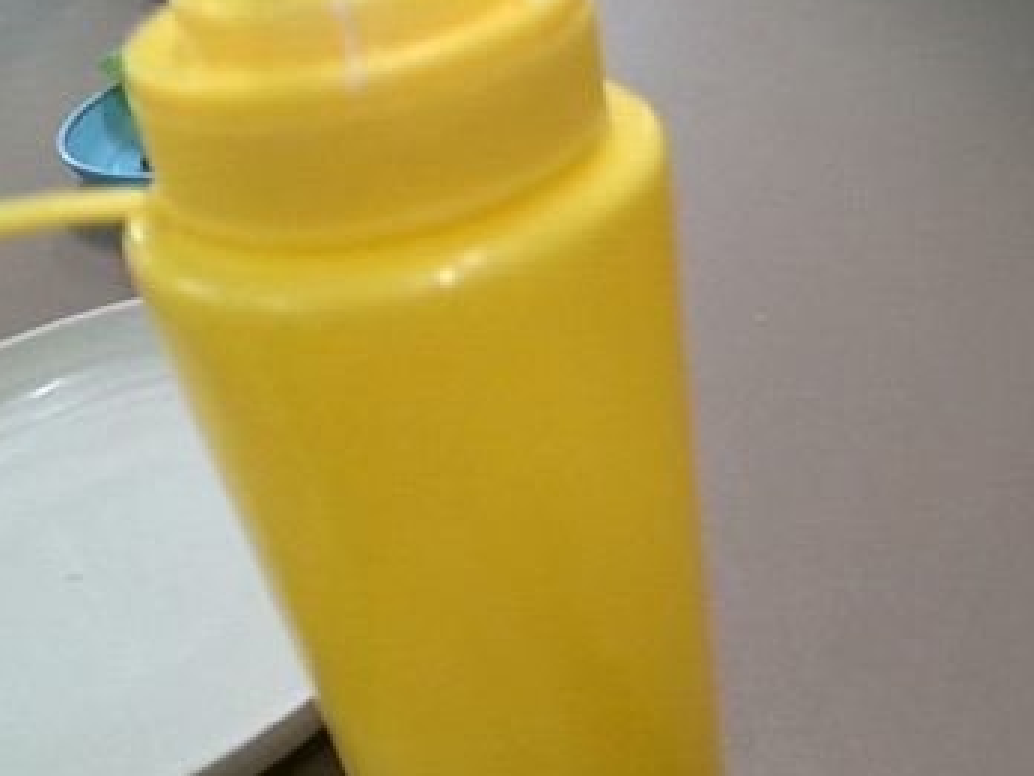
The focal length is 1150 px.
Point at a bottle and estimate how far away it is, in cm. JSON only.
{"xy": [402, 263], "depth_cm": 8.4}
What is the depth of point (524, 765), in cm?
11.7
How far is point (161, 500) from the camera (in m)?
0.295
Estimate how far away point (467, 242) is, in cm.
8.5
